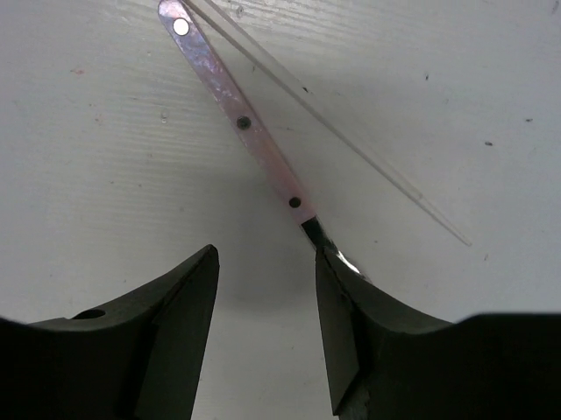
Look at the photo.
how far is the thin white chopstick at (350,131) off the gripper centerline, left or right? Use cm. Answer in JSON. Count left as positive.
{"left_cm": -4.1}
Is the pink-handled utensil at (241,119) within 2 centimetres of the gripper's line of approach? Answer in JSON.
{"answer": false}
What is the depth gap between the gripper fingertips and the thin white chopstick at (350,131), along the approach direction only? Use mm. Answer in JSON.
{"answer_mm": 60}
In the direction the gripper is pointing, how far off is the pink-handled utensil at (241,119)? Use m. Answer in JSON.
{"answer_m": 0.059}
